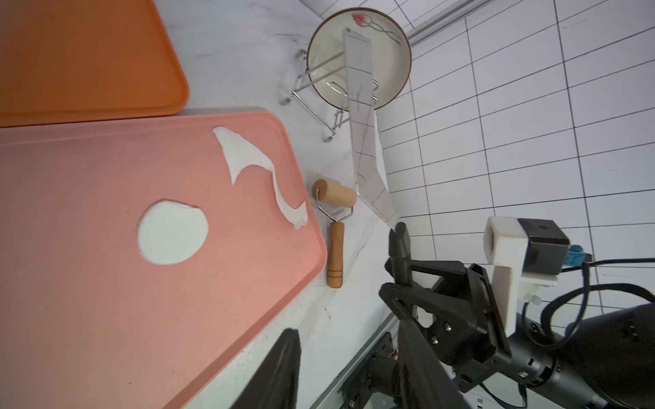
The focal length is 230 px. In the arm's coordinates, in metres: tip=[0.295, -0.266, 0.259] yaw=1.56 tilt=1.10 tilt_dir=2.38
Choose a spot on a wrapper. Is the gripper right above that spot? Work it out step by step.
Wrapper: at (172, 231)
Where the gripper would land: (145, 293)
Offset right in the image ≈ 0.014 m
Offset up in the image ≈ 0.060 m
Image right, in the arm's axes = (cos(yaw), sin(yaw)) = (cos(1.56), sin(1.56)) = (0.011, 1.000)
Image up, in the arm's axes = (-sin(yaw), cos(yaw)) = (-1.000, 0.011)
Move = offset right × image right + offset up × image up = 0.014 × (0.011, 1.000) + 0.060 × (-1.000, 0.011) = (-0.060, 0.015) m
New position = tip + move = (0.295, -0.266) + (-0.060, 0.015) = (0.235, -0.251) m
Distance to move = √((-0.060)² + 0.015²) = 0.062 m
Lined up (within 0.02 m)? 0.062 ≥ 0.02, so no
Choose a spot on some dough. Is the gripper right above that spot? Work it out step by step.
Dough: at (242, 155)
Where the gripper would land: (145, 293)
Offset right in the image ≈ 0.087 m
Offset up in the image ≈ 0.173 m
Image right, in the arm's axes = (cos(yaw), sin(yaw)) = (cos(1.56), sin(1.56)) = (0.011, 1.000)
Image up, in the arm's axes = (-sin(yaw), cos(yaw)) = (-1.000, 0.011)
Move = offset right × image right + offset up × image up = 0.087 × (0.011, 1.000) + 0.173 × (-1.000, 0.011) = (-0.172, 0.089) m
New position = tip + move = (0.295, -0.266) + (-0.172, 0.089) = (0.123, -0.177) m
Distance to move = √((-0.172)² + 0.089²) = 0.194 m
Lined up (within 0.02 m)? 0.194 ≥ 0.02, so no
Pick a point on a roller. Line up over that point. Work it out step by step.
Roller: at (336, 247)
Where the gripper would land: (145, 293)
Offset right in the image ≈ 0.297 m
Offset up in the image ≈ 0.057 m
Image right, in the arm's axes = (cos(yaw), sin(yaw)) = (cos(1.56), sin(1.56)) = (0.011, 1.000)
Image up, in the arm's axes = (-sin(yaw), cos(yaw)) = (-1.000, 0.011)
Move = offset right × image right + offset up × image up = 0.297 × (0.011, 1.000) + 0.057 × (-1.000, 0.011) = (-0.054, 0.298) m
New position = tip + move = (0.295, -0.266) + (-0.054, 0.298) = (0.241, 0.032) m
Distance to move = √((-0.054)² + 0.298²) = 0.303 m
Lined up before moving (within 0.02 m)? 0.303 ≥ 0.02, so no
